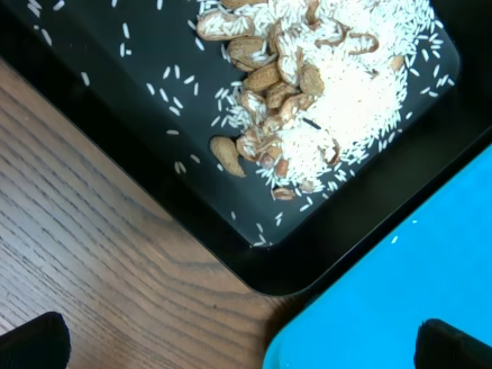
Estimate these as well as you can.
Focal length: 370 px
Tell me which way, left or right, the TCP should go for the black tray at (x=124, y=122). That's left.
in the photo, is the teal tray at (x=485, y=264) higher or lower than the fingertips In the photo, the teal tray at (x=485, y=264) appears higher than the fingertips.
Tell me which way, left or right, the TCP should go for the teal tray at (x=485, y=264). That's right.
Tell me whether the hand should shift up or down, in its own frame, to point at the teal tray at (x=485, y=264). It's down.
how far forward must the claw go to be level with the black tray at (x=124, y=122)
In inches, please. Around 5 inches forward.
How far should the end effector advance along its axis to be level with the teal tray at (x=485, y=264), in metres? It's 0.14 metres.
